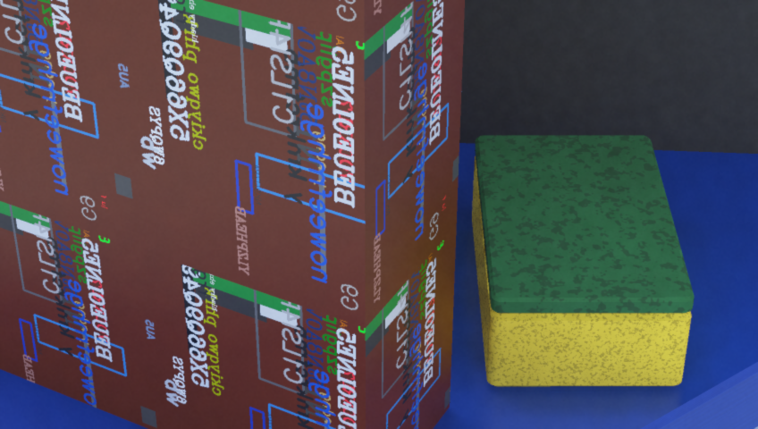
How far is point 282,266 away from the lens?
0.401m

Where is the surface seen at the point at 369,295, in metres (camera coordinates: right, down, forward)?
(-0.002, 0.020, 0.394)

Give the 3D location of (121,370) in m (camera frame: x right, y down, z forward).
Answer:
(-0.076, 0.046, 0.458)

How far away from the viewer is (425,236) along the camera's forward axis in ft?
1.368

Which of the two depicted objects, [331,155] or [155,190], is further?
[155,190]

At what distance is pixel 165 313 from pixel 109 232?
27 millimetres

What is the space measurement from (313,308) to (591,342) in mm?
106

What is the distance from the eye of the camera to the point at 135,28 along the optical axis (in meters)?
0.384

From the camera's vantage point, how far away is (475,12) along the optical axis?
567 mm

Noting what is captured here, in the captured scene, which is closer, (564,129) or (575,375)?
(575,375)

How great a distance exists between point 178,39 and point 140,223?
0.063 meters

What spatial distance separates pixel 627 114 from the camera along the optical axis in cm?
58.7

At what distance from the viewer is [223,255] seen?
0.410 meters

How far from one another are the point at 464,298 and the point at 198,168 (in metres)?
0.148

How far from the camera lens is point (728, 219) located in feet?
1.829

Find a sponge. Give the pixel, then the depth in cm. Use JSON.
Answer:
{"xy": [577, 263], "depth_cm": 47.6}

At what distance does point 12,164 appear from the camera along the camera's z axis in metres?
0.434

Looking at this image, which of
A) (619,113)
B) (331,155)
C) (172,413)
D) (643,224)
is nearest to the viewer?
(331,155)
